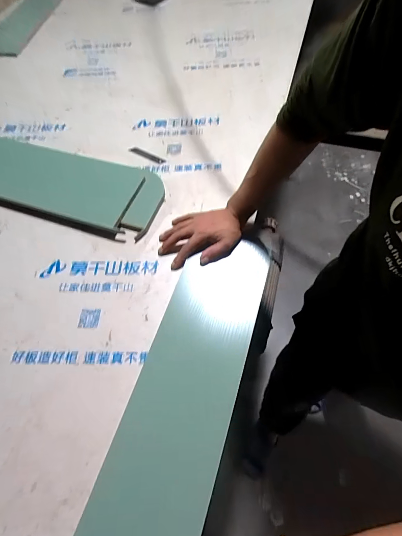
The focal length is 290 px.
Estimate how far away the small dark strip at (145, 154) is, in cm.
68.8
